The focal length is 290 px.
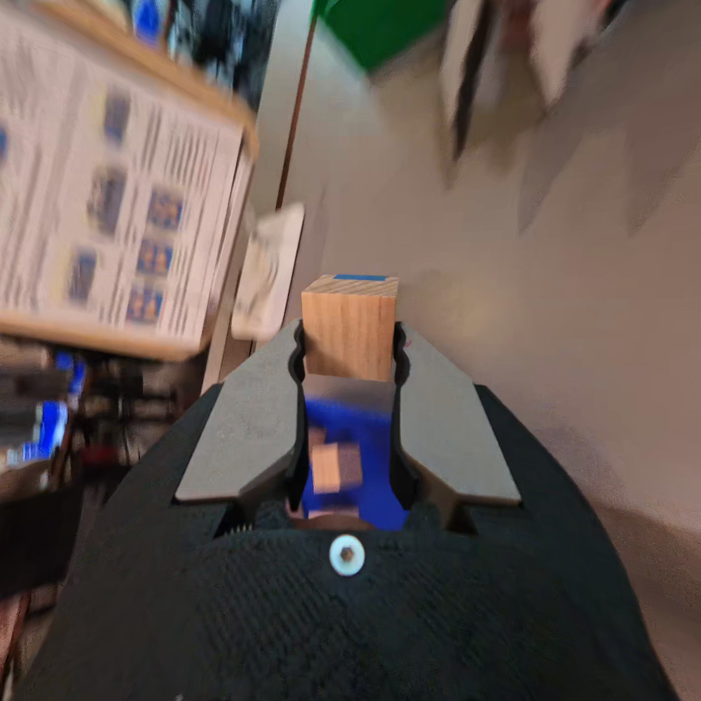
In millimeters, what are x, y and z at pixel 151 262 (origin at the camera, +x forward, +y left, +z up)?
(345, 233, 103)

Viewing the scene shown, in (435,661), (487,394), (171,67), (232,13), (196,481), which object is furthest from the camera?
(232,13)

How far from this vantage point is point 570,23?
0.514 ft

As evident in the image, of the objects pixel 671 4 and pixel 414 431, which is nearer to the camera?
pixel 414 431

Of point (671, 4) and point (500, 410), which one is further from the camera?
point (671, 4)

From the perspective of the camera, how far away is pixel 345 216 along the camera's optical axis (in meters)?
0.43

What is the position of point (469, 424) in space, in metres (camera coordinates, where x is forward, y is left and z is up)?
(0.079, -0.032, -0.020)

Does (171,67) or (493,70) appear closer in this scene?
(493,70)

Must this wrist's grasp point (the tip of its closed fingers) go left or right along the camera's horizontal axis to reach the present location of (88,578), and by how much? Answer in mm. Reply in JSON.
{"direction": "left", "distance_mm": 44}

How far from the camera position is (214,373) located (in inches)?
23.65

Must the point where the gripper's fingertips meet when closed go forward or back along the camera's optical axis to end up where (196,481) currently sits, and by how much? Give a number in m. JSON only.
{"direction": "back", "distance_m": 0.088}

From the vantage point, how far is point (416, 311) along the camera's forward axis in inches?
12.79

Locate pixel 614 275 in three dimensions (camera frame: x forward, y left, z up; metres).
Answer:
(0.221, -0.198, 0.056)

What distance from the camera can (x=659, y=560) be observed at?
7.13 inches

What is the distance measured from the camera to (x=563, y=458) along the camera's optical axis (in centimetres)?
22.0

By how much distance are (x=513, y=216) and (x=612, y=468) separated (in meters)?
0.22

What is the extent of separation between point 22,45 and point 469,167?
0.45 m

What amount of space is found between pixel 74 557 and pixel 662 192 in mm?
2321

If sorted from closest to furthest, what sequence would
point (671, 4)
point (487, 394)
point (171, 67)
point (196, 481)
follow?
point (196, 481)
point (487, 394)
point (671, 4)
point (171, 67)

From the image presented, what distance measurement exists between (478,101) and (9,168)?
480mm

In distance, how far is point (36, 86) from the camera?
0.29 meters

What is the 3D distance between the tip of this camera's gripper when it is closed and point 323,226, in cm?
35.7

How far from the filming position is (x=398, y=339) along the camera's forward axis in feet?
0.41

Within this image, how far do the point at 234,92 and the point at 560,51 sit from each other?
3638mm

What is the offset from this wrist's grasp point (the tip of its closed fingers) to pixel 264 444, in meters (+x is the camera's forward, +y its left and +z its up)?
(-0.079, 0.021, -0.038)

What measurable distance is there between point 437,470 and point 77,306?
15.89 inches

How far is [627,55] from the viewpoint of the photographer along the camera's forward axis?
9.48 inches
